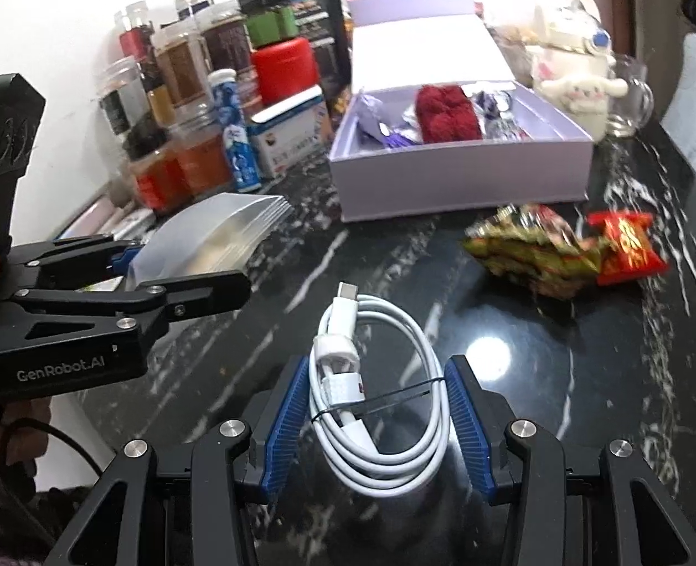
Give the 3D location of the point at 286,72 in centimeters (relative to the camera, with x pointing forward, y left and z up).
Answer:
(40.0, 9.1, 28.7)

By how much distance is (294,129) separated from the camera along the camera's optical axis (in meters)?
0.39

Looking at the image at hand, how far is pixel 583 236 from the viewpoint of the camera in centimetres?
21.3

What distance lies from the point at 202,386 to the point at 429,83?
42.4 centimetres

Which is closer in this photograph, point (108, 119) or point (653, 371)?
point (653, 371)

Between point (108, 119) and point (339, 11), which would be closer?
point (108, 119)

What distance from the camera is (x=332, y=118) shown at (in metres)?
0.50

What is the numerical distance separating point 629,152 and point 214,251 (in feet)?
1.47

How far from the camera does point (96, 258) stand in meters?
0.15

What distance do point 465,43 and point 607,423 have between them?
520mm

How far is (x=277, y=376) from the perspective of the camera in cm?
19.5

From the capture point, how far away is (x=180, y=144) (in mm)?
350

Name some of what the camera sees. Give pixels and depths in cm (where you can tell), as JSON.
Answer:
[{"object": "box", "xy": [462, 170], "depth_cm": 24.5}, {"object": "coiled white cable", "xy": [380, 391]}, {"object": "bag", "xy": [214, 237], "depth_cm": 15.1}]

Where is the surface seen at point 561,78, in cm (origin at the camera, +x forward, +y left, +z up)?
(25.5, -21.6, 21.2)

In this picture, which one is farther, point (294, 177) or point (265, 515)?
point (294, 177)

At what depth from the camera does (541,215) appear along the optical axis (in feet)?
0.56

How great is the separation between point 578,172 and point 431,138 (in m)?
0.14

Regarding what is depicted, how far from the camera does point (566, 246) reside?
15.3 cm
